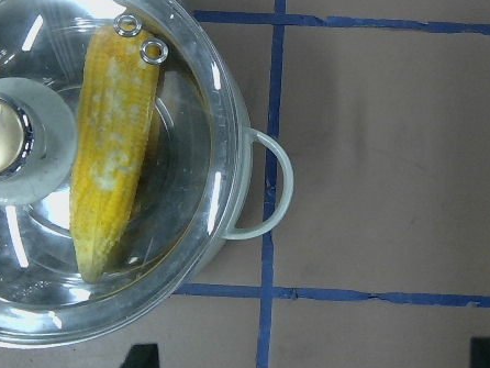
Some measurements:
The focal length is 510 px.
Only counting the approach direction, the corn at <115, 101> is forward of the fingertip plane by 20 centimeters.
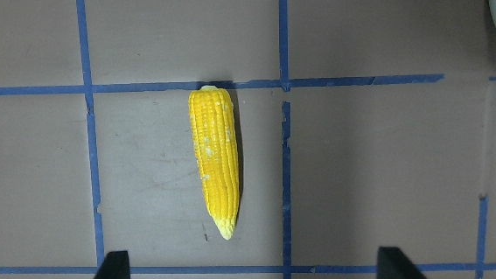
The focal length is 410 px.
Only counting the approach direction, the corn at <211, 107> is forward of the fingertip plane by 29 centimeters.
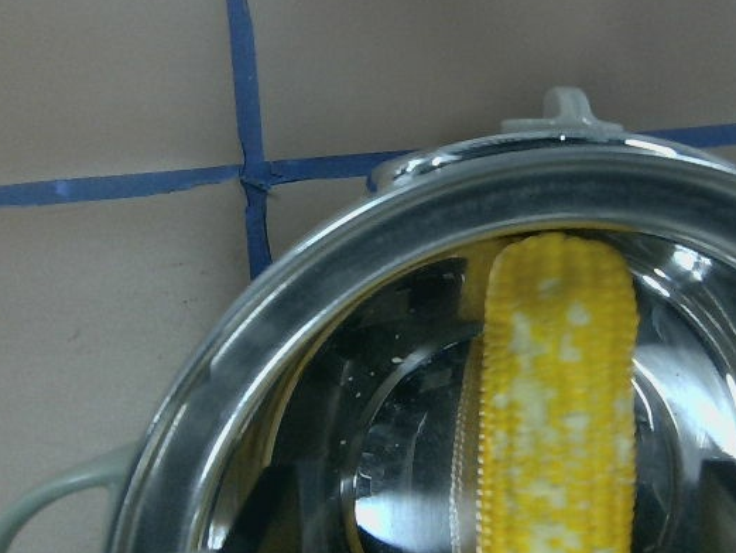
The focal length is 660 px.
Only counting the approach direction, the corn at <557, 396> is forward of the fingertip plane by 5 centimeters.
